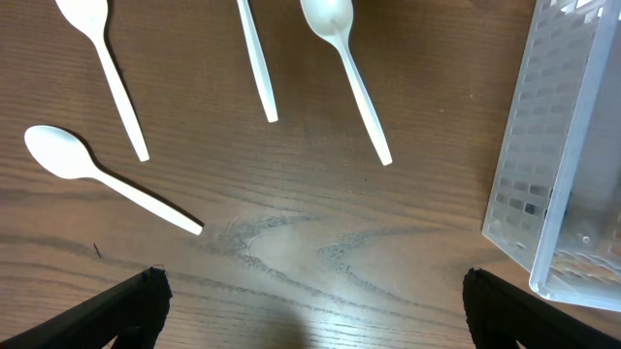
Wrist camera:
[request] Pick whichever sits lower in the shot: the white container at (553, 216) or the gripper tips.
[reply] the gripper tips
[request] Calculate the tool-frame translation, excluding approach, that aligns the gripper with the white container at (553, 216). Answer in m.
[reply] 0.150 metres to the right / 0.036 metres down
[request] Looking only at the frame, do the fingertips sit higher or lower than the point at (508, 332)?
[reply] higher
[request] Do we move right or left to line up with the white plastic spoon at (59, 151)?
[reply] left
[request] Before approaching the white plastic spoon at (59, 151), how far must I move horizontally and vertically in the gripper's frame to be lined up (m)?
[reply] 0.214 metres to the left / 0.026 metres down
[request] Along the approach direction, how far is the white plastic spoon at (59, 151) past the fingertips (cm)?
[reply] 17.5 centimetres
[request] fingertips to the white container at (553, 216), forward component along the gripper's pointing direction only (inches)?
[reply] 3.7 inches
